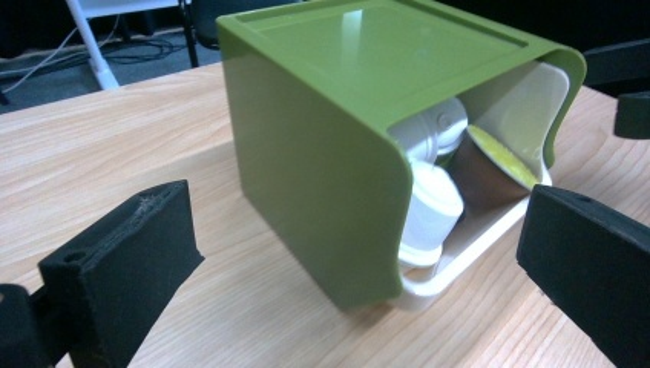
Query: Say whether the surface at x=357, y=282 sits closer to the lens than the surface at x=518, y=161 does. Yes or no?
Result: yes
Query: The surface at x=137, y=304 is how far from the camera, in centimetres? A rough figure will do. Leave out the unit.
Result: 7
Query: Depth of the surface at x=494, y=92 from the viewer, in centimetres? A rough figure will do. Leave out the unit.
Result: 21
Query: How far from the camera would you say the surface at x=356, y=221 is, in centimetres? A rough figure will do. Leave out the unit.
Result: 14
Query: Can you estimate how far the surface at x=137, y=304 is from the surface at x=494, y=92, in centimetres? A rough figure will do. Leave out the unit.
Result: 22
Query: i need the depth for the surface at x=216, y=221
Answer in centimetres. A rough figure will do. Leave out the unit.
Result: 24
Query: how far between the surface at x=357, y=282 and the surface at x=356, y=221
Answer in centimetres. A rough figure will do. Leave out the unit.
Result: 4
